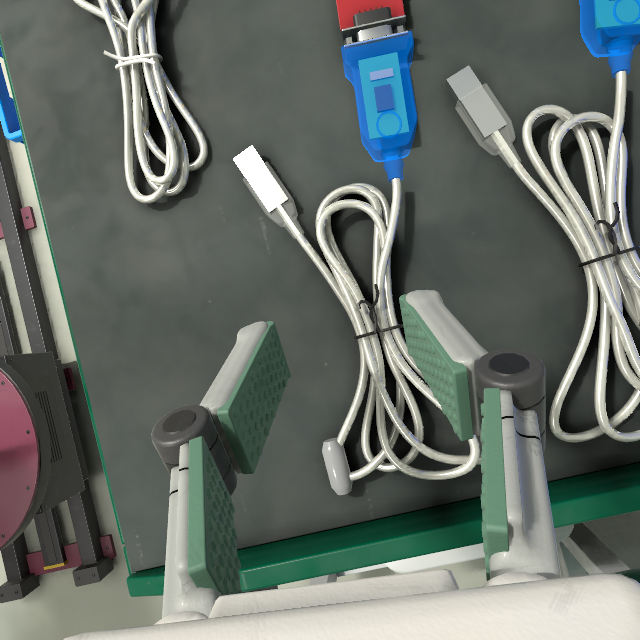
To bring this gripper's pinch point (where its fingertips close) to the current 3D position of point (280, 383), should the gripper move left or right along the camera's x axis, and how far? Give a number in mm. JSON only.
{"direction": "left", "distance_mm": 22}

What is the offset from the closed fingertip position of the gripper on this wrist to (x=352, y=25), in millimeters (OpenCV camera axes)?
(8, -157, 68)

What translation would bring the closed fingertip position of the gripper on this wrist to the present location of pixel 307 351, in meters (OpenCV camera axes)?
(-0.014, 0.006, 0.075)

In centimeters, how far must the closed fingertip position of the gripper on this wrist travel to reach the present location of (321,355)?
7.5

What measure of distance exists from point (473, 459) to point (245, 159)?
0.592ft

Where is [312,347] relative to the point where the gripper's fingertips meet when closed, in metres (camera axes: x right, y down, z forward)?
(-0.012, 0.004, 0.075)

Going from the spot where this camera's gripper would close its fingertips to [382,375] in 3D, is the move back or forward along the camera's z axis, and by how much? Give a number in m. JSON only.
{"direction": "forward", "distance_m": 0.058}

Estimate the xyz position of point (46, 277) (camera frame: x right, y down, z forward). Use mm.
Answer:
(-733, -114, 1214)

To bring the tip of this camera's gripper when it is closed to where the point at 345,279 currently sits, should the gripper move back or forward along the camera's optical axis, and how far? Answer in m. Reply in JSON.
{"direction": "forward", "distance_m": 0.059}

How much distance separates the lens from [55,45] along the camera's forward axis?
25.5 centimetres

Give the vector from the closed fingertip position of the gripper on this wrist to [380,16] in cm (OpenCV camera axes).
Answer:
(2.1, -15.6, 6.0)

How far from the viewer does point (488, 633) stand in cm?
5.0

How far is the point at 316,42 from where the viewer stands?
0.771 ft

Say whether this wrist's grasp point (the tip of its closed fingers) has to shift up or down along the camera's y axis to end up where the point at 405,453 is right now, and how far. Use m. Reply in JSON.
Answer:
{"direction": "down", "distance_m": 0.056}

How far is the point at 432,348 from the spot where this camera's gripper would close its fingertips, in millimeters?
39

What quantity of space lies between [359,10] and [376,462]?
0.729ft

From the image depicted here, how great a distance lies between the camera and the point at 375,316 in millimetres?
211

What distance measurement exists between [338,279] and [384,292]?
23mm

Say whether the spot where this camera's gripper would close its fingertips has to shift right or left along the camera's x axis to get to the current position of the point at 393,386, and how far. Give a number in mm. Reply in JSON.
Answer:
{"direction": "right", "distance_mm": 29}

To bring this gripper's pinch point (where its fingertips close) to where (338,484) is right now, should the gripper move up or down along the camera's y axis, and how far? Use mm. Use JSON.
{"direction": "down", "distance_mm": 68}
